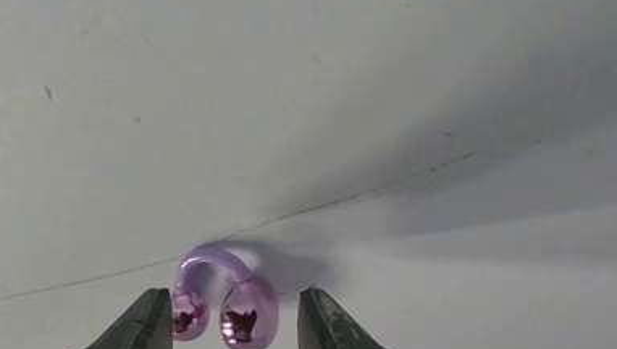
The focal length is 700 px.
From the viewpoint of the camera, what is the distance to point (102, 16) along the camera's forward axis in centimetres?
12.9

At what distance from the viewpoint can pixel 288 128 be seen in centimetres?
14.3

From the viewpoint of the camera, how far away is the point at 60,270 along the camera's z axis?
173mm

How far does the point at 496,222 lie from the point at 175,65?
76mm

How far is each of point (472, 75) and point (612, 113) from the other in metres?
0.028

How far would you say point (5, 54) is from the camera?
0.442ft

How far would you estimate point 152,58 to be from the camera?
5.28 inches

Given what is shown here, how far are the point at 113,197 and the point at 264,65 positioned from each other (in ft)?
0.163

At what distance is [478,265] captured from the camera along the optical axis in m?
0.163

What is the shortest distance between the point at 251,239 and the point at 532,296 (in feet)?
0.222

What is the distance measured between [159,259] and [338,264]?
0.044 m

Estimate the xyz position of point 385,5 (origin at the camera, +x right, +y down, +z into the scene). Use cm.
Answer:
(1.3, -2.9, 12.6)

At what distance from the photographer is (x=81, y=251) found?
6.60 inches

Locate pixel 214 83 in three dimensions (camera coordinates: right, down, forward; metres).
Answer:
(-0.019, -0.018, 0.137)

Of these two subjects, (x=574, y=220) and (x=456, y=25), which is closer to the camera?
(x=456, y=25)

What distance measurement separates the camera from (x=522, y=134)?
141 mm

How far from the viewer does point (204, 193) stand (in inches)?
6.08

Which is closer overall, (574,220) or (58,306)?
(574,220)

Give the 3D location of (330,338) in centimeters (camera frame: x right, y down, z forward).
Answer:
(0.3, 2.5, 10.7)

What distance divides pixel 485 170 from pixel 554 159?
0.013 meters

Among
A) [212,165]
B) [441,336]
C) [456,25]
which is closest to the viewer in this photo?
[456,25]

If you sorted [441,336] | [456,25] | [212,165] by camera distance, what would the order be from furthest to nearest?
[441,336]
[212,165]
[456,25]

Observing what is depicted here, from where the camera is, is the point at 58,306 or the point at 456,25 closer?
the point at 456,25
